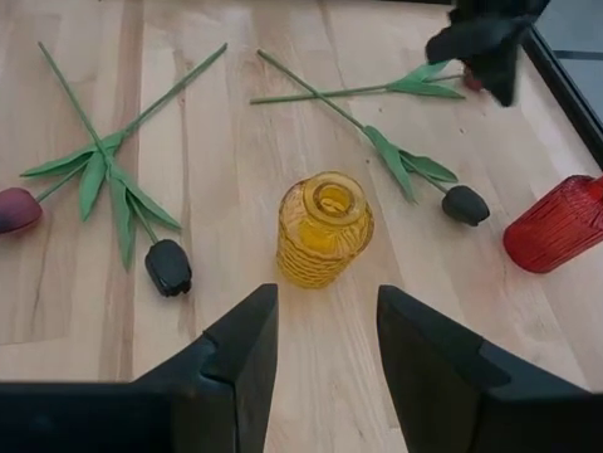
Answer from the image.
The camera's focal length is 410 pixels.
Q: Please identify which of the spot at pixel (x=162, y=89) and the spot at pixel (x=478, y=98) is nearest the camera.
A: It looks like the spot at pixel (x=162, y=89) is nearer.
Q: Is it the case that the spot at pixel (x=145, y=145) is closer to the camera than the spot at pixel (x=461, y=145)? True or false?
A: True
Q: For this image, determine the depth of the spot at pixel (x=320, y=288).
A: Estimated at 358 mm.
Q: Please compare the spot at pixel (x=568, y=96) and the spot at pixel (x=167, y=170) and say which is nearer to the camera.
A: The spot at pixel (x=167, y=170) is closer to the camera.
Q: need distance the spot at pixel (x=145, y=145) to the spot at pixel (x=478, y=98)
A: Somewhere around 413 mm.
